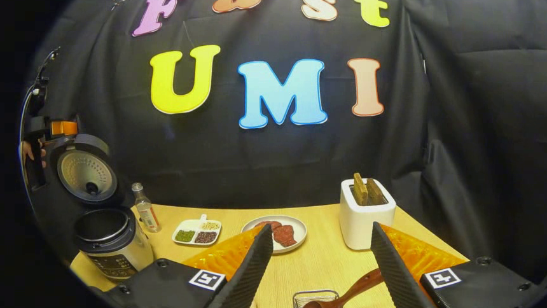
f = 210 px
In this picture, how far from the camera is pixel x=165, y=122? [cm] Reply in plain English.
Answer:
It's 81.9 centimetres away.
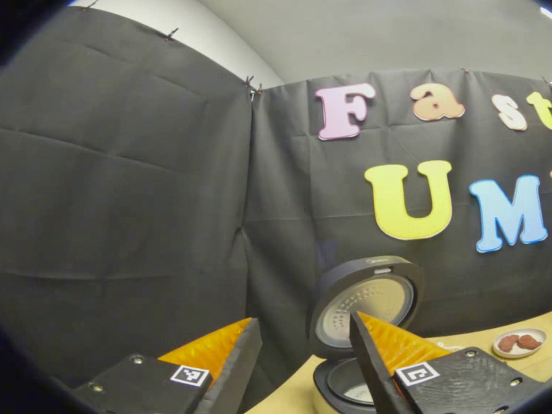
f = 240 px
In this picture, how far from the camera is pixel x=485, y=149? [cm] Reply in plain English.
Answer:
It's 66.1 centimetres away.
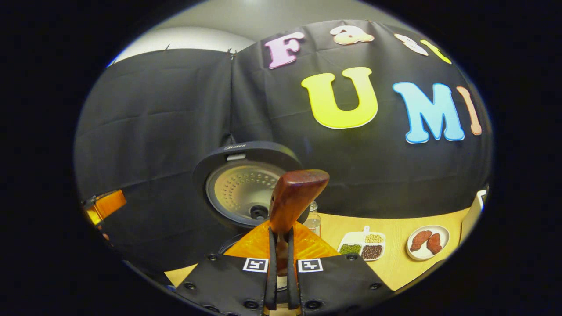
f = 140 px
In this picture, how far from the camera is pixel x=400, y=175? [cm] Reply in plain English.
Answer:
It's 47.6 centimetres away.
